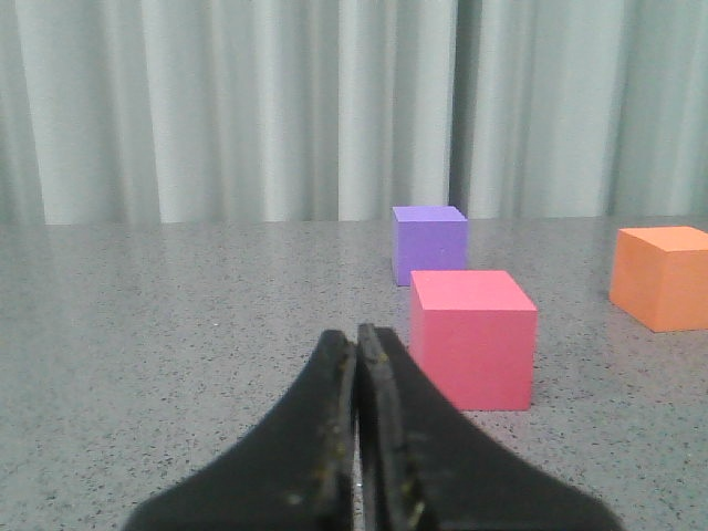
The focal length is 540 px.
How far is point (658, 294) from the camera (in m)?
0.39
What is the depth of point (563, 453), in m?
0.27
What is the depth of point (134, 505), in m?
0.25
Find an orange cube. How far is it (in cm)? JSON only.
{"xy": [659, 276], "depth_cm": 39.2}
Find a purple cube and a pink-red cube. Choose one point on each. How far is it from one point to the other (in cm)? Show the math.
Purple cube: at (428, 232), depth ≈ 47.6 cm
Pink-red cube: at (472, 318), depth ≈ 28.7 cm
Offset across the image ≈ 4.8 cm
Depth offset = 47.6 − 28.7 = 18.9 cm
Distance = √(offset across the image² + depth offset²) = √(4.8² + 18.9²) = 19.5 cm
